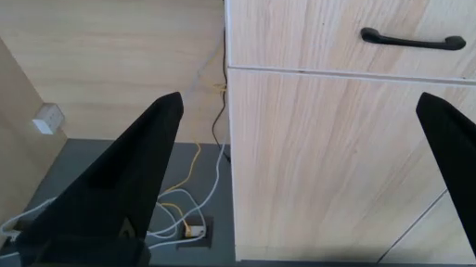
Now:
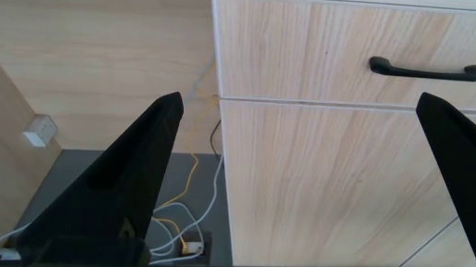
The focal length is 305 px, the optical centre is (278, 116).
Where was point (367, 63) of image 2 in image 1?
[359, 33]
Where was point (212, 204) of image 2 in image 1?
[214, 188]
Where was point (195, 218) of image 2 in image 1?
[197, 203]
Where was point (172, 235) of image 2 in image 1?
[175, 219]
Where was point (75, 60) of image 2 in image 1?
[84, 49]
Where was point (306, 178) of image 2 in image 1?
[305, 149]
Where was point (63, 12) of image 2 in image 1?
[74, 2]
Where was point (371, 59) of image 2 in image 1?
[363, 30]
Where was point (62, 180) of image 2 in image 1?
[69, 167]
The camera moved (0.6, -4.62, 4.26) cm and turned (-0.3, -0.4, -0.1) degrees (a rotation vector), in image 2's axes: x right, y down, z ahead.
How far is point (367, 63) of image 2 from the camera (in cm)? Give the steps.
Match in image 1: (359, 33)
Lens distortion: small
Without the rotation = (359, 33) rotated by (0.3, 0.4, 0.1) degrees = (362, 31)
Parallax in y = 31 - 63 = -32 px
Pixels from centre = 31 - 116 = -85 px
Depth = (focal length * move down - pixels from centre * move ahead) / parallax = (305 * (-4.62) - (-85) * 4.26) / (-32) = (-1409.1 - (-362.1)) / (-32) = -1047 / (-32) = 32.7 cm
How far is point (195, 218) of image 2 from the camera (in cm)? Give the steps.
Match in image 1: (197, 203)
Lens distortion: small
Without the rotation = (197, 203) rotated by (0.3, 0.4, 0.1) degrees = (199, 201)
Parallax in y = 201 - 218 = -17 px
Pixels from centre = 201 - 116 = 85 px
Depth = (focal length * move down - pixels from centre * move ahead) / parallax = (305 * (-4.62) - 85 * 4.26) / (-17) = (-1409.1 - 362.1) / (-17) = -1771.2 / (-17) = 104.2 cm
